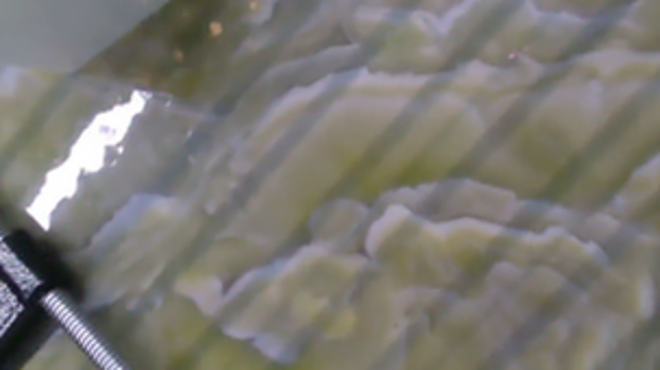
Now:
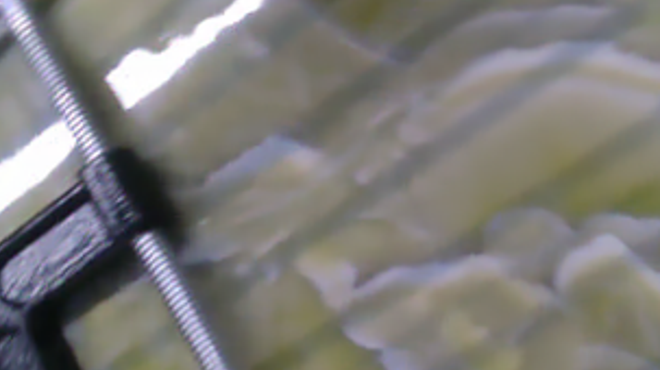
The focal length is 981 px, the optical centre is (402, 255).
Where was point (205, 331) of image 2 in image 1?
[113, 354]
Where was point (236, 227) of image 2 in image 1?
[122, 272]
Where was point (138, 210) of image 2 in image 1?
[40, 275]
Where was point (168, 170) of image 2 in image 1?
[60, 241]
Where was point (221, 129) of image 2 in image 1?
[95, 199]
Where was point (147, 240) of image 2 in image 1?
[52, 297]
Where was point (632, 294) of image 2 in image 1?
[421, 243]
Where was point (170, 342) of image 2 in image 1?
out of view
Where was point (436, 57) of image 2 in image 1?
[244, 106]
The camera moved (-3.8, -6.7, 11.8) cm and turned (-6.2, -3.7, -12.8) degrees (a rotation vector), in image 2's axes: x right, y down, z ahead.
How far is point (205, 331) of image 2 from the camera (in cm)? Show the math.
Match in image 1: (113, 354)
Lens distortion: small
With the camera's turn undone = (113, 354) rotated by (6.2, 3.7, 12.8) degrees = (178, 189)
Disparity in y = 189 - 331 = -142 px
Pixels from centre = 189 - 255 = -66 px
Depth = (focal length * move down - pixels from centre * move ahead) / disparity = (981 * (-6.7) - (-66) * 11.8) / (-142) = (-6572.7 - (-778.8)) / (-142) = -5793.9 / (-142) = 40.8 cm
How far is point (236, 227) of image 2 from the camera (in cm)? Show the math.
Match in image 1: (122, 272)
Lens distortion: small
With the camera's turn undone = (122, 272) rotated by (6.2, 3.7, 12.8) degrees = (202, 112)
Disparity in y = 112 - 227 = -115 px
Pixels from centre = 112 - 255 = -143 px
Depth = (focal length * move down - pixels from centre * move ahead) / disparity = (981 * (-6.7) - (-143) * 11.8) / (-115) = (-6572.7 - (-1687.4)) / (-115) = -4885.3 / (-115) = 42.5 cm
